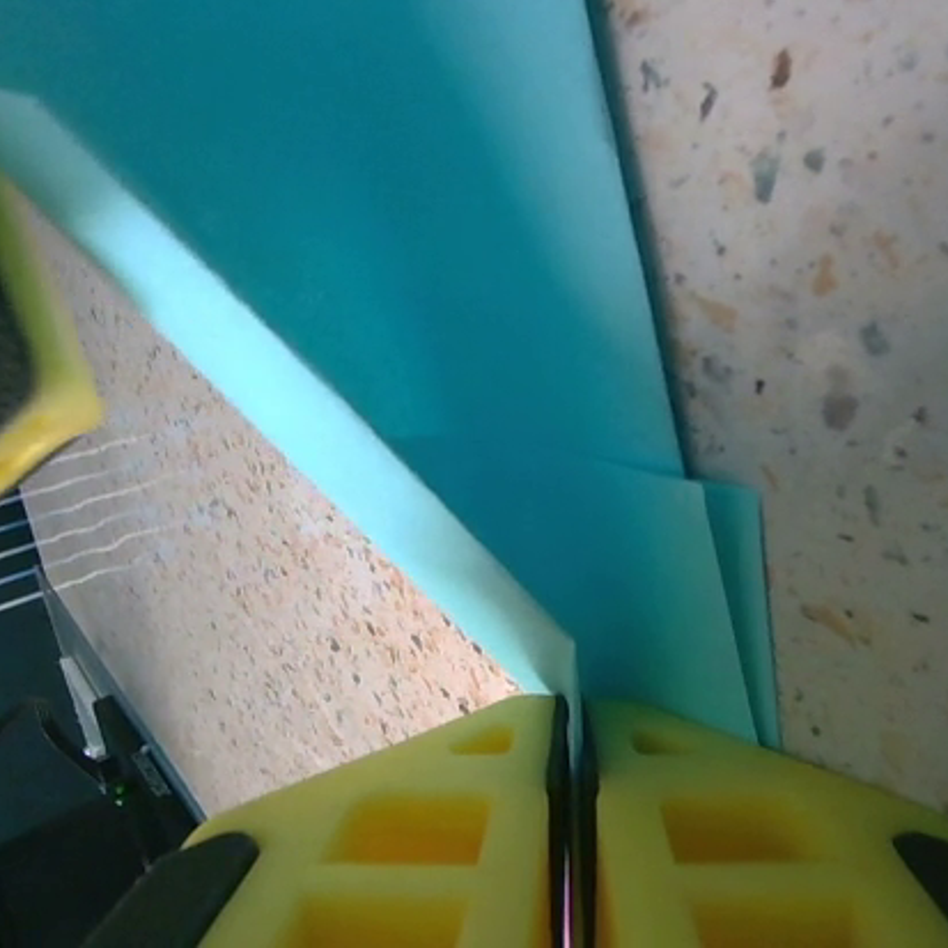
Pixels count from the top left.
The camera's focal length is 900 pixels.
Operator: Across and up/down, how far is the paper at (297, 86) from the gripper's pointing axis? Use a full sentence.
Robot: The alignment correction needed for the paper at (297, 86) in the end effector's frame is 0.9 inches to the left and 2.5 inches up.
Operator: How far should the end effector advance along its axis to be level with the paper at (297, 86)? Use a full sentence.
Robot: The axial distance from the jaws to the paper at (297, 86) is 0.4 inches.
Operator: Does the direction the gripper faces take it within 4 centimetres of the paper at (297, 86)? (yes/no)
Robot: no
